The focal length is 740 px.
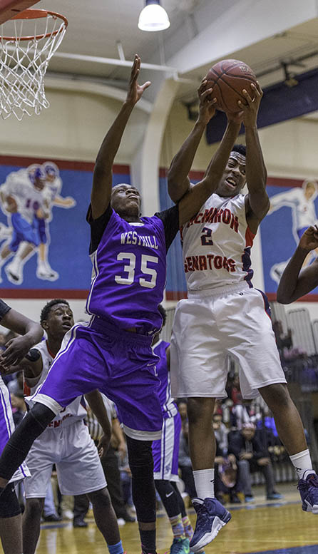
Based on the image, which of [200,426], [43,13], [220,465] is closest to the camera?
[200,426]

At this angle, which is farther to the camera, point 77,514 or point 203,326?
point 77,514

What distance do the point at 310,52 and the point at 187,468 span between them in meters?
7.22

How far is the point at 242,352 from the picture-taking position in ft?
14.4

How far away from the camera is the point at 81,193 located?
1374 centimetres

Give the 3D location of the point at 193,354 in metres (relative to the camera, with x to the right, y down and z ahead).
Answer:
(0.21, 0.46, 4.42)

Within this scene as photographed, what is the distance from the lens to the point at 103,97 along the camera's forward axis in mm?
14078

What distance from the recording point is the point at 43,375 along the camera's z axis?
524 centimetres

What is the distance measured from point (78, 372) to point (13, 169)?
382 inches

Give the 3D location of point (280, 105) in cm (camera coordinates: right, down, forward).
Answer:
(216, -306, 1321)

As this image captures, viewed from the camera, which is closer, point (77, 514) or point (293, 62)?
point (77, 514)

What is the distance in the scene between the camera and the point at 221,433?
37.5 feet

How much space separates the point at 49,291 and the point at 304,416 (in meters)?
4.97

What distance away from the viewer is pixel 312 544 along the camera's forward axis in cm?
573

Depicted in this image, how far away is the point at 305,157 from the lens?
15891 millimetres

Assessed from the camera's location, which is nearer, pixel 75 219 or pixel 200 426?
pixel 200 426

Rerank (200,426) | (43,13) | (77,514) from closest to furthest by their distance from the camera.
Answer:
(200,426)
(43,13)
(77,514)

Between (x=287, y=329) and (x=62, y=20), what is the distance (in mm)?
7866

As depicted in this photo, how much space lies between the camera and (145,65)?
12.8m

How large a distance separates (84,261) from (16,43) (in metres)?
7.11

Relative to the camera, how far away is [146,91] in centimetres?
1384

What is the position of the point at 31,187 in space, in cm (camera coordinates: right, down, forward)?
(-230, -161, 1334)

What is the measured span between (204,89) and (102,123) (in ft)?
32.0
